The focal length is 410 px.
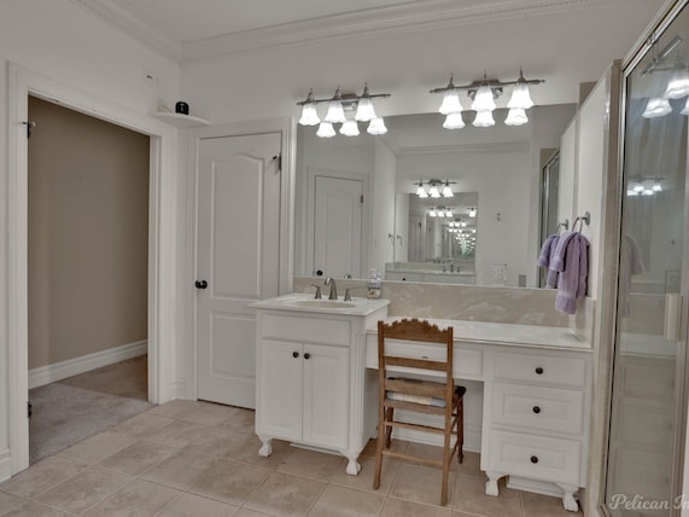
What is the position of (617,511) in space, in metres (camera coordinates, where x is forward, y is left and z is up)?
(1.62, -1.10, -1.02)

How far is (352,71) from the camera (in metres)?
2.76

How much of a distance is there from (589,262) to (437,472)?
1424 millimetres

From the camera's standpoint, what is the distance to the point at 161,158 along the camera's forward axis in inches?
123

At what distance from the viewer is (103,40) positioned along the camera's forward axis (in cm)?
267

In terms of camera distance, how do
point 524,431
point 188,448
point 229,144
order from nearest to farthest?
point 524,431 → point 188,448 → point 229,144

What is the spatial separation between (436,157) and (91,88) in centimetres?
222

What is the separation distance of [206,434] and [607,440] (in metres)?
2.31

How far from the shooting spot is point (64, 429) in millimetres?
2766

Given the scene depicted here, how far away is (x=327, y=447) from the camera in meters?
2.33

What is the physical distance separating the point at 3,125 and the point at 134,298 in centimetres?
265

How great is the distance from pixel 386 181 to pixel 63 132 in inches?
116

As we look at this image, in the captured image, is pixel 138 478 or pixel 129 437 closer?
pixel 138 478

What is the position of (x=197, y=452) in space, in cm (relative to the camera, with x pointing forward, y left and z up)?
(250, 89, -117)

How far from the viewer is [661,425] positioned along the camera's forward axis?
1.28 meters

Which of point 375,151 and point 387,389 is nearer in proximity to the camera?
point 387,389

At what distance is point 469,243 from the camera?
2.63 meters

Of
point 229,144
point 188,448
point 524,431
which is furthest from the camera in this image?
point 229,144

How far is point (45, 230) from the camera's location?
3.61 meters

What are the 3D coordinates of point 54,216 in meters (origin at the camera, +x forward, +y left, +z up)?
(3.67, 2.54, 0.37)

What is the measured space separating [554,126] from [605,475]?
74.3 inches

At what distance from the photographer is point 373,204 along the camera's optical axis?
284 centimetres
